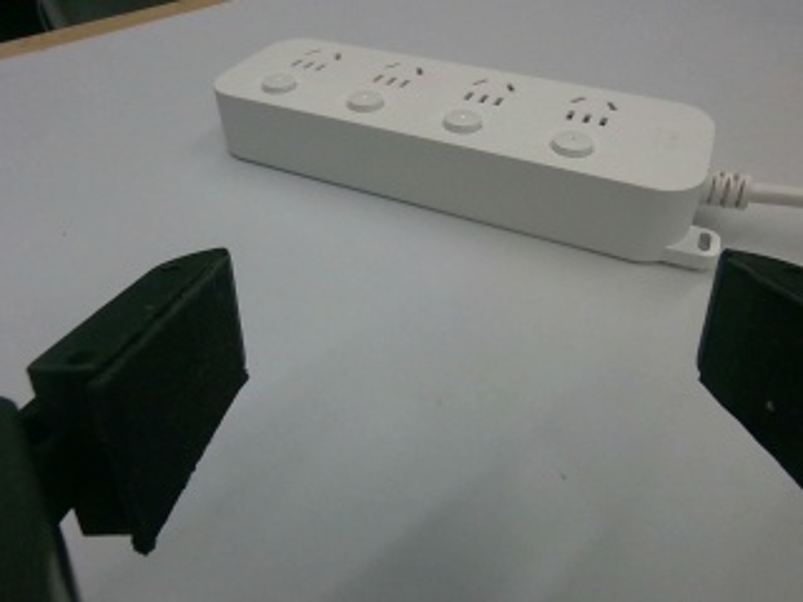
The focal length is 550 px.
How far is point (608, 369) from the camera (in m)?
0.16
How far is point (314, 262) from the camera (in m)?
0.20
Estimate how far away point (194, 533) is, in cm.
12.9
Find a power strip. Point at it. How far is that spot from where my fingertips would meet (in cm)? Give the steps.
Where the fingertips would meet: at (480, 311), depth ~ 11.2 cm
Power strip: at (563, 161), depth ~ 18.8 cm
Ahead = object depth - fingertip depth = 18.8 - 11.2 = 7.6 cm
Right of the fingertips ~ 3.5 cm
Down from the fingertips ~ -5.0 cm
Distance = sqrt(ahead**2 + right**2 + down**2) = sqrt(7.6**2 + 3.5**2 + (-5.0)**2) = 9.7 cm
